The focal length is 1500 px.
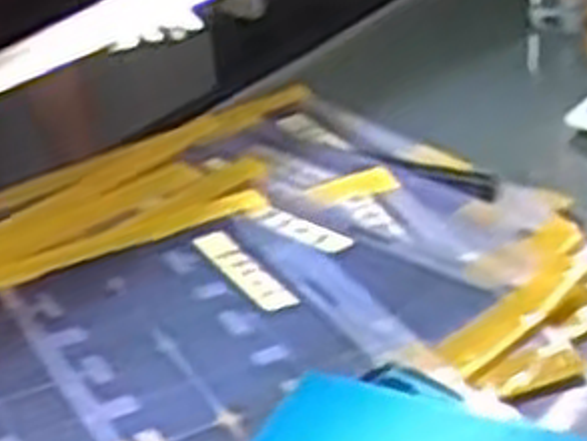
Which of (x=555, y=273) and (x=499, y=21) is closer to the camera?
(x=555, y=273)

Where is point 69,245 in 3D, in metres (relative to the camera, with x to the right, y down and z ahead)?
(-0.151, 0.017, 1.003)

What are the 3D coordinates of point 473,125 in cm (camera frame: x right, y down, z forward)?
(15.8, -8.3, 132.0)

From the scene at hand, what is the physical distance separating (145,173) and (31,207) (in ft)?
0.286

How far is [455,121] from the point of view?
1325 millimetres

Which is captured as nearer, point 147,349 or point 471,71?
point 147,349

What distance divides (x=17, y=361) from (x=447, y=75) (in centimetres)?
55.3

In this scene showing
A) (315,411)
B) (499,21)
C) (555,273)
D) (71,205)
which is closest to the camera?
(315,411)

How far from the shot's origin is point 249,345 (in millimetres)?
891

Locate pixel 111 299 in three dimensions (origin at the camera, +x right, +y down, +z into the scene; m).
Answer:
(-0.116, 0.050, 0.947)

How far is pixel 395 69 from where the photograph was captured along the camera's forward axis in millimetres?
1327

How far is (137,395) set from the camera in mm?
854

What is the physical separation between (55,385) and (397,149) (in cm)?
32.8

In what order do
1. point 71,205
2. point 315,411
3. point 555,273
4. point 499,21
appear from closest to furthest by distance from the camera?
point 315,411 < point 555,273 < point 71,205 < point 499,21

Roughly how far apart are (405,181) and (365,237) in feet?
0.267

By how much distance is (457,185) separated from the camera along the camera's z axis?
102.9 centimetres

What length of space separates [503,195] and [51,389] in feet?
1.114

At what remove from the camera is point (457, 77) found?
1.306 m

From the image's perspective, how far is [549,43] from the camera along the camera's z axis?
123.6 cm

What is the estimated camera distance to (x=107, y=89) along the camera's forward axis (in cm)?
218.6

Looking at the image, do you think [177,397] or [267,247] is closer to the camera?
[177,397]

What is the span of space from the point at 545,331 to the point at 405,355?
0.087 m

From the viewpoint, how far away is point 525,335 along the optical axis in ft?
2.866
